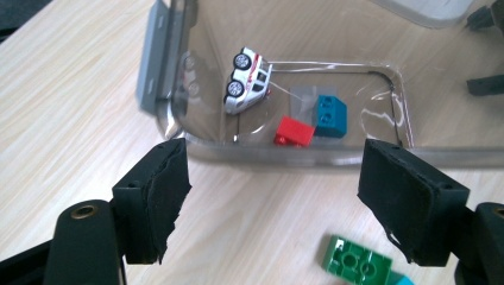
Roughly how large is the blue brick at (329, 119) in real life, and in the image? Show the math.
Physical size ≈ 4.0 cm
Edges: (329, 95), (329, 135)
Apparent size = 135 − 95 = 40 px
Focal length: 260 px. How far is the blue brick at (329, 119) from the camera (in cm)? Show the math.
Depth = focal length × physical size ÷ apparent size = 260 × 4.0 ÷ 40 = 26.0 cm
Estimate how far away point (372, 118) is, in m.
0.274
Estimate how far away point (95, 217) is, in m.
0.064
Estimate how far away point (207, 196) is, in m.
0.256
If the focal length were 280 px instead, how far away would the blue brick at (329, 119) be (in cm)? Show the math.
Depth = focal length × physical size ÷ apparent size = 280 × 4.0 ÷ 40 = 28.0 cm
